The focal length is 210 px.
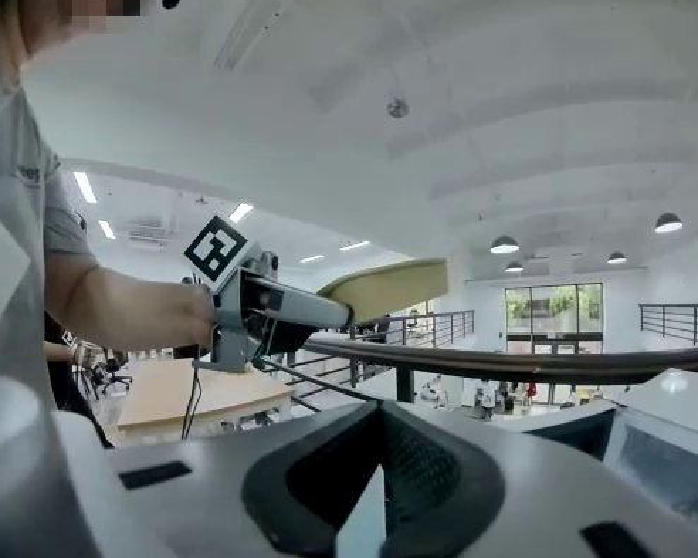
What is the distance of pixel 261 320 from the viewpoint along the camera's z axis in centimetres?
23.3

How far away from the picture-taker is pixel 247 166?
191.1 centimetres

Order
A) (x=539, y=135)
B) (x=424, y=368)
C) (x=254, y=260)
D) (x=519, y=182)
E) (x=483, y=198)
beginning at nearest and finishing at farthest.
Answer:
(x=254, y=260), (x=424, y=368), (x=539, y=135), (x=519, y=182), (x=483, y=198)

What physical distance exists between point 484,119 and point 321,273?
17.563 feet

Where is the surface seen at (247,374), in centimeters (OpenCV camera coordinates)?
(-67.5, 60.1, 129.0)

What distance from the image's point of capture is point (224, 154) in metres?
1.750

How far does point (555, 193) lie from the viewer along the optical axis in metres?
2.967

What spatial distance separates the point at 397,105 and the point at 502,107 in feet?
5.449

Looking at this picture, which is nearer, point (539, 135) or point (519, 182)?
point (539, 135)

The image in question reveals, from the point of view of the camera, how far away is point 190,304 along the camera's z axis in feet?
0.714

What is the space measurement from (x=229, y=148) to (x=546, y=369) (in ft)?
8.482

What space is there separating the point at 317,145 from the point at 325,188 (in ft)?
1.754

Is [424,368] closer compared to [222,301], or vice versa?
[222,301]

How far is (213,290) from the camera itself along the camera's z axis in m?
0.193

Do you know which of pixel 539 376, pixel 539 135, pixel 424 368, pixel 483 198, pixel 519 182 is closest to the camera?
pixel 539 376

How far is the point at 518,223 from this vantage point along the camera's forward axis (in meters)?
3.974

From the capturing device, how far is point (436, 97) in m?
2.071

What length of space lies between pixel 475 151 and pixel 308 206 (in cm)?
270.0

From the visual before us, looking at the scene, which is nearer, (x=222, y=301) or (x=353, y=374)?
(x=222, y=301)

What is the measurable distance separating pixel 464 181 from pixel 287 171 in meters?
3.053

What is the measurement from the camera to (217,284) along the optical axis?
0.638ft

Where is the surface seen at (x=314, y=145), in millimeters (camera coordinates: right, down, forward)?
(-451, -1590, 2396)

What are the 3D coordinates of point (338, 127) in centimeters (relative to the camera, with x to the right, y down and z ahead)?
(-19.6, -201.1, 258.2)
